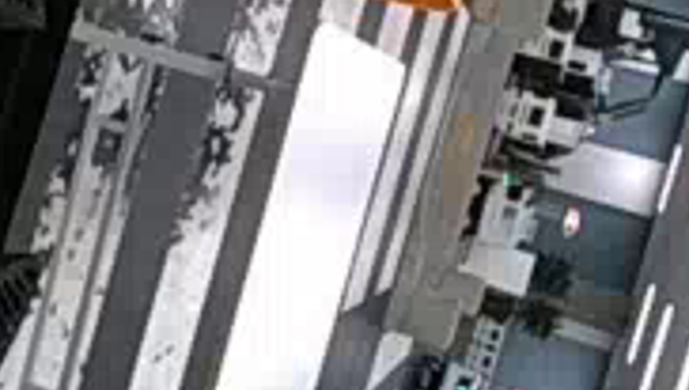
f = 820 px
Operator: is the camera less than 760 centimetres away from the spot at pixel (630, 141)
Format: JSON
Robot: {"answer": false}
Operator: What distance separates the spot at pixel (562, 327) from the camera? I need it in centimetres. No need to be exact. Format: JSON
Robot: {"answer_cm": 1421}
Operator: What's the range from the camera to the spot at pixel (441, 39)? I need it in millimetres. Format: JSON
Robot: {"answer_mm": 5599}
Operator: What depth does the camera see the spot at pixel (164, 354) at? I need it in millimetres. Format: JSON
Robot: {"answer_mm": 2849}
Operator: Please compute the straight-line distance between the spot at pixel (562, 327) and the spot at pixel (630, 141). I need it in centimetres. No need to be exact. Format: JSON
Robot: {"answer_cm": 332}
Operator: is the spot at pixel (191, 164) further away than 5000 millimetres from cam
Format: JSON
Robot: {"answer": false}
